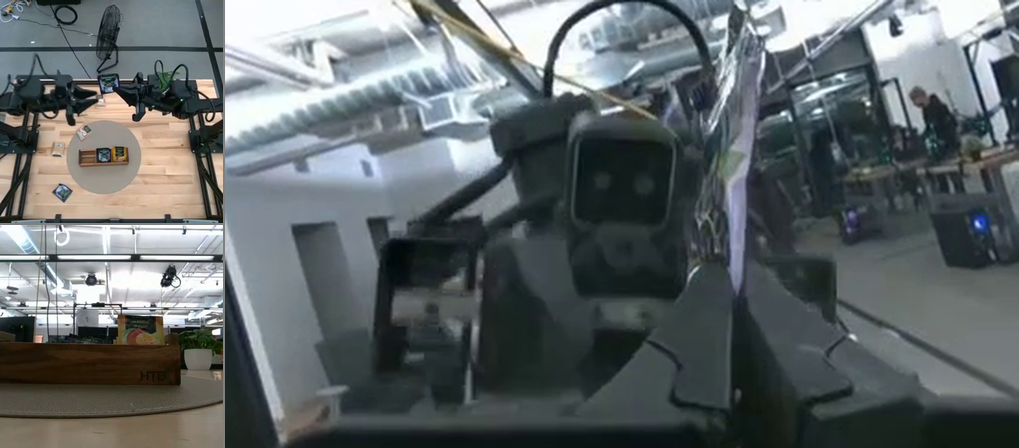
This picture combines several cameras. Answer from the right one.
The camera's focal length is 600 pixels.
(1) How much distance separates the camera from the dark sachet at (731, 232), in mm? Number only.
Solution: 102
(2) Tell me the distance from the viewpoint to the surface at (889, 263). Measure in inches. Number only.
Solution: 220.4
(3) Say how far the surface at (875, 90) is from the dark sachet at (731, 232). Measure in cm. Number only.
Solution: 596.7
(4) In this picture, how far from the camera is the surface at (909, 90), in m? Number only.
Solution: 5.344
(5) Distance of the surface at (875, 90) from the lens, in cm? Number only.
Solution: 541.4
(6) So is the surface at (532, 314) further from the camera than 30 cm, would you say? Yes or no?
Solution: No
